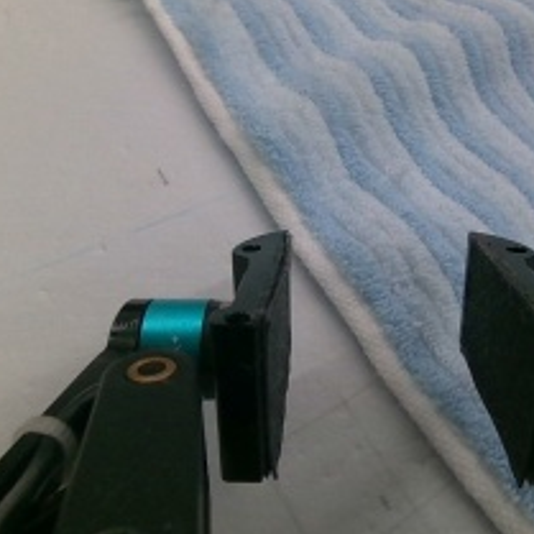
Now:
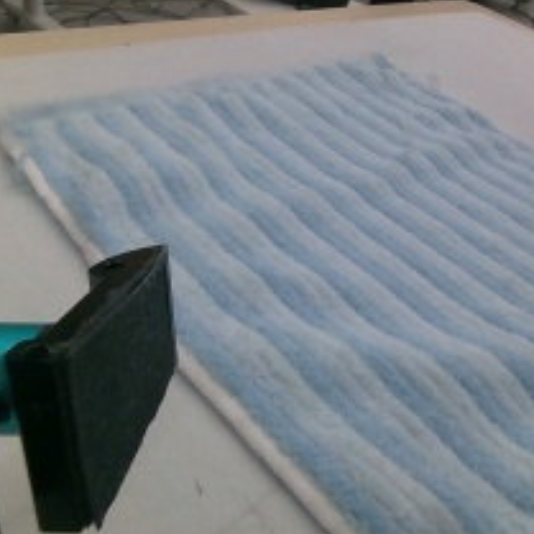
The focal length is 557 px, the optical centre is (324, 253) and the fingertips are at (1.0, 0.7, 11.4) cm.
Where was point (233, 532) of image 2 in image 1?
[319, 428]
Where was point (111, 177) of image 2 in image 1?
[236, 13]
